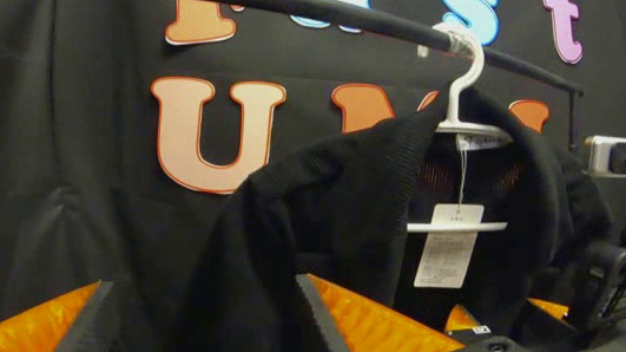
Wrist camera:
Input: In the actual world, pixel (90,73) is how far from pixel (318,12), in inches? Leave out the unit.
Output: 31.9
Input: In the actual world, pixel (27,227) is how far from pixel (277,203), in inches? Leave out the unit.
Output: 26.7
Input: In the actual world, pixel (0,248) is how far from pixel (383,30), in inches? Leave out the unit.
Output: 30.8
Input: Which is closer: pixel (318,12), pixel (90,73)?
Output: pixel (318,12)
